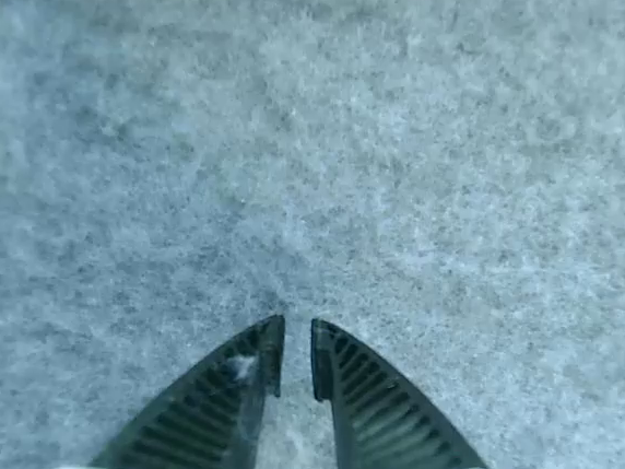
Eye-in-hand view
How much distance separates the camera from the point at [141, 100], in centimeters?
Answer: about 13.9 cm
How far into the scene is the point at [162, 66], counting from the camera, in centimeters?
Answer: about 14.1 cm
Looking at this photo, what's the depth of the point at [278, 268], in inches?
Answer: about 5.3 in
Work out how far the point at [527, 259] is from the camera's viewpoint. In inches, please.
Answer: about 5.5 in
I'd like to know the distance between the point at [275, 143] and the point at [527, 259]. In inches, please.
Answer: about 3.1 in
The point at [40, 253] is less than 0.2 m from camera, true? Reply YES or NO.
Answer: YES
